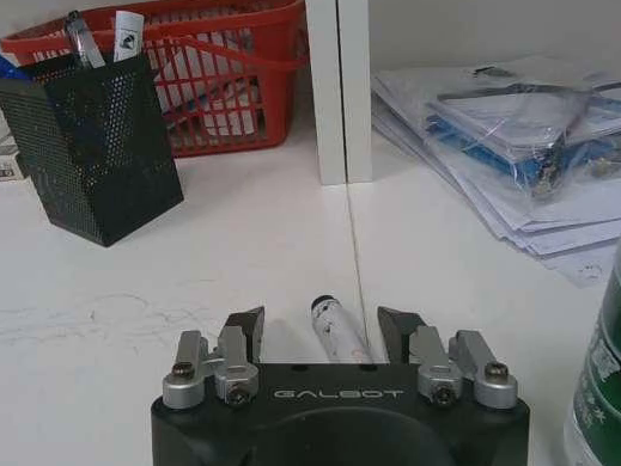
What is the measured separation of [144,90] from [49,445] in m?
0.209

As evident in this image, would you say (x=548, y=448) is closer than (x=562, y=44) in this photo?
Yes

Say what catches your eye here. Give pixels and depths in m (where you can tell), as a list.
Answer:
- red basket (209,62): 0.360 m
- black mesh pen holder (87,142)

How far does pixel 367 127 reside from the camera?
1.066 ft

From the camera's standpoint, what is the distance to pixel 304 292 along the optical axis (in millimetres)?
252

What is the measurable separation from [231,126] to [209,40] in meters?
0.076

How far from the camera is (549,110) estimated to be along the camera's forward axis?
0.317 meters

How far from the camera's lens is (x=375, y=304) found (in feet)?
0.788

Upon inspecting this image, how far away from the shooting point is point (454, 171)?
1.080 ft

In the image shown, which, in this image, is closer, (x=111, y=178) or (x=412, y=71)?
(x=111, y=178)

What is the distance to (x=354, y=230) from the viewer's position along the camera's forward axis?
29.8cm

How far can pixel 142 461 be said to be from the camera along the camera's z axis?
0.586 ft

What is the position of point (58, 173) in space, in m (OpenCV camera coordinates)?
(-0.160, -0.038, 0.290)

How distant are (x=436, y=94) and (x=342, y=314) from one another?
24.0 centimetres

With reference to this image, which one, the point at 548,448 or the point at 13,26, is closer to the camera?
the point at 548,448

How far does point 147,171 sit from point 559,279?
25.9 cm

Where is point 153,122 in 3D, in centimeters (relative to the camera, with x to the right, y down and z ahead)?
(-10.6, -7.5, 31.0)

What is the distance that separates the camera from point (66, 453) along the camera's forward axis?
7.25 inches
